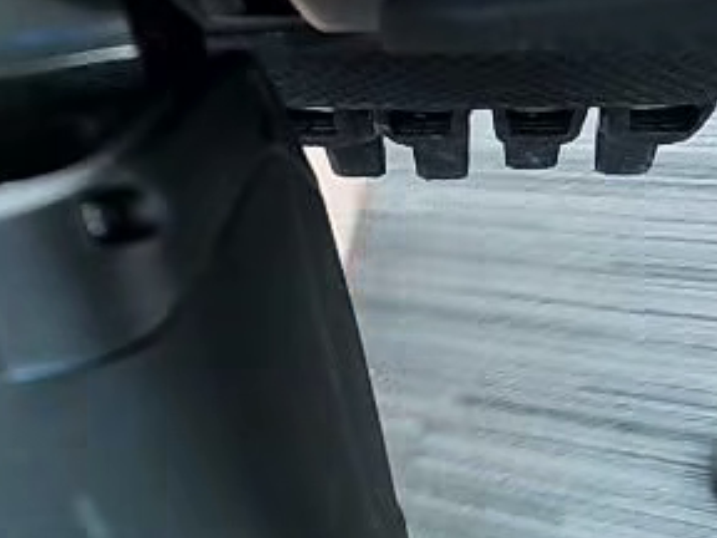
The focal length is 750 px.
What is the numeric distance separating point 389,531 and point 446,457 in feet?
1.945

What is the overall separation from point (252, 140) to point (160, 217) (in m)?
0.013

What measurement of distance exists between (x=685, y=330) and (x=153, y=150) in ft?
1.958

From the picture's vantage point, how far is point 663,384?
0.573 metres

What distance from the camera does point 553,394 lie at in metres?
0.616

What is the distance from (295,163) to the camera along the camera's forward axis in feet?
0.217

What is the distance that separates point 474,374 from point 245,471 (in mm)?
618

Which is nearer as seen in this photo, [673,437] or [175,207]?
[175,207]

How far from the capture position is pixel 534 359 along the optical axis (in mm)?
633

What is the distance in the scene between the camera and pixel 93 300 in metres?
0.048

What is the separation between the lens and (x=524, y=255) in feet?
2.179

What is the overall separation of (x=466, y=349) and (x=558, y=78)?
60.7 centimetres

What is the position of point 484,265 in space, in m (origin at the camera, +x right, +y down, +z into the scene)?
(0.114, -0.004, 0.681)

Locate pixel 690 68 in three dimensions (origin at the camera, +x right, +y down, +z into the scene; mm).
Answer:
(31, -19, 67)

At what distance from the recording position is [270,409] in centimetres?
5.5

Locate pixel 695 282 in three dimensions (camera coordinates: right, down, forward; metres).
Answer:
(0.275, 0.009, 0.583)

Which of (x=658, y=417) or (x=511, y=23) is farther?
(x=658, y=417)

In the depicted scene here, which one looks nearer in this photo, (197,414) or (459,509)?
(197,414)

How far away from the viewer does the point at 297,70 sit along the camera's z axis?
0.074 meters

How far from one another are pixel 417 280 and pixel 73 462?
66.4cm

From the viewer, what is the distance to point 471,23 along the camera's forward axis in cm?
5.6
